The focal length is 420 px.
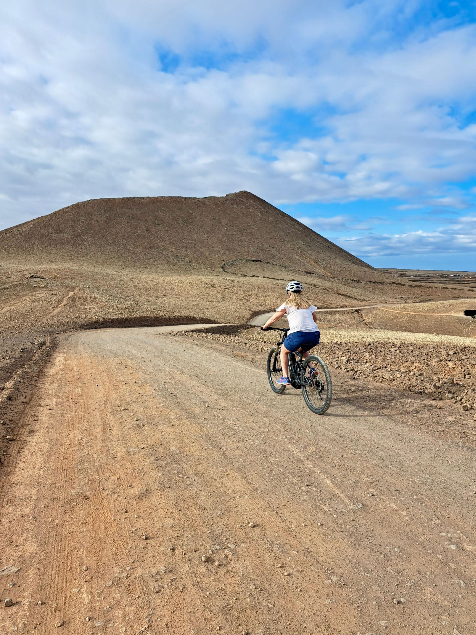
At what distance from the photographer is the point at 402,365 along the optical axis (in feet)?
32.6

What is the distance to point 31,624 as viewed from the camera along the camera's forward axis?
2383 mm

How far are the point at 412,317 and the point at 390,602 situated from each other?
34803mm

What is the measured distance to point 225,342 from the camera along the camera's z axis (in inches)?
639

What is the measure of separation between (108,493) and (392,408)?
4750 millimetres

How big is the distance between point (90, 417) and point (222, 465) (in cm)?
267

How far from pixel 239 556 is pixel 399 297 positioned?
7215 centimetres

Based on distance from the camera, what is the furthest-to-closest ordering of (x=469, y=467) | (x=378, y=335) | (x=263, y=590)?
1. (x=378, y=335)
2. (x=469, y=467)
3. (x=263, y=590)

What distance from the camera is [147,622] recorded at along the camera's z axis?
239 centimetres

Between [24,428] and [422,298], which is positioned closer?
[24,428]

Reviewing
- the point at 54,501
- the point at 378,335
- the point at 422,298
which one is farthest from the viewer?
the point at 422,298

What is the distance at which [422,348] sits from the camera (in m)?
12.7

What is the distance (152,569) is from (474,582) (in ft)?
7.00

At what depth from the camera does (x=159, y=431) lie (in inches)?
219

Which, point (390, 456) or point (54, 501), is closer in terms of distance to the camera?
point (54, 501)

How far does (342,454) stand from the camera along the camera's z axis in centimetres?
479

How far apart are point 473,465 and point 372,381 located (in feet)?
14.4

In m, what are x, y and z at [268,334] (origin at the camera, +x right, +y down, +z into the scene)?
(1.65, 0.91, 22.09)

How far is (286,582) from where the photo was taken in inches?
107

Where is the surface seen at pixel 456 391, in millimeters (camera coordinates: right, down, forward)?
(3998, 1353, 7598)

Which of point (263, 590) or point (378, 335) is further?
point (378, 335)

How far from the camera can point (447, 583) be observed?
106 inches

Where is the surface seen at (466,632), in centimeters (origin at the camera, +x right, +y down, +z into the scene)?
(128, 177, 233)
